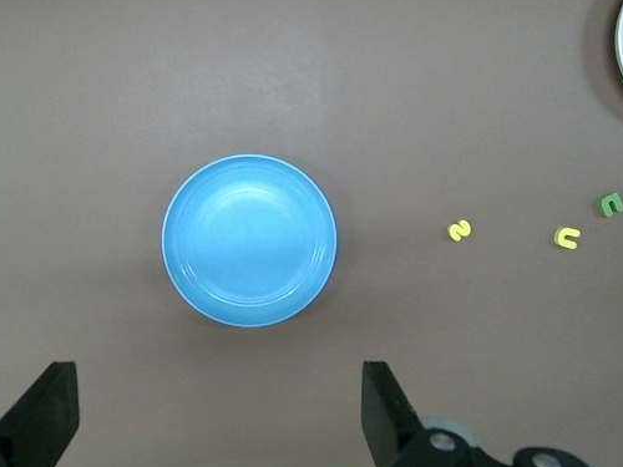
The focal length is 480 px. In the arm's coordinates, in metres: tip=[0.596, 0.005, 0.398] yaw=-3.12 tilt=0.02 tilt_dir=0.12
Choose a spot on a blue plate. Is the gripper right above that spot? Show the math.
Blue plate: at (249, 231)
Going straight down, the gripper lands at: (249, 212)
Offset right in the image ≈ 0.001 m
Offset up in the image ≈ -0.022 m
Image right, in the arm's axes = (cos(yaw), sin(yaw)) = (cos(-3.12), sin(-3.12)) = (-1.000, -0.022)
Image up, in the arm's axes = (-sin(yaw), cos(yaw)) = (0.022, -1.000)
Move = offset right · image right + offset up · image up = 0.001 · (-1.000, -0.022) + (-0.022) · (0.022, -1.000) = (-0.001, 0.022) m
Target = tip + move = (0.596, 0.005) + (-0.001, 0.022) = (0.595, 0.027) m
Length of the move = √((-0.001)² + 0.022²) = 0.022 m
Lined up (within 0.02 m)? 0.022 ≥ 0.02, so no
